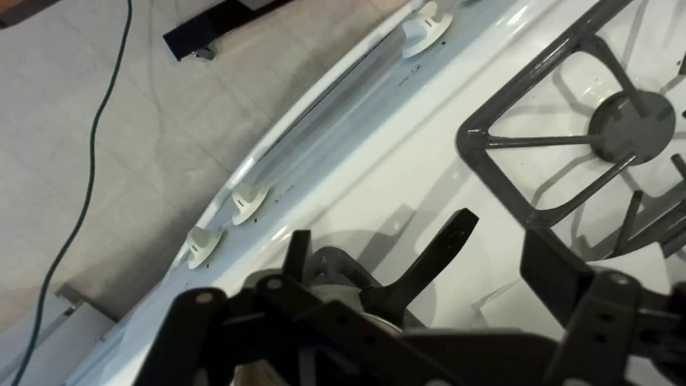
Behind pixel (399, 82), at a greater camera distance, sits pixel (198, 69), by 83.4 centimetres.
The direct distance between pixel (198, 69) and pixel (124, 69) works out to 22.4 centimetres.
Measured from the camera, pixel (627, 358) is 7.9 centimetres away.
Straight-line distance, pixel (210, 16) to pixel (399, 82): 85.7 centimetres.
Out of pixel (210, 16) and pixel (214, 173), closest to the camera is pixel (210, 16).
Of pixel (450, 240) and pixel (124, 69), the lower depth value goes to pixel (450, 240).
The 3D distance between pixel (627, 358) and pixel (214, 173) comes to 135.4 centimetres.
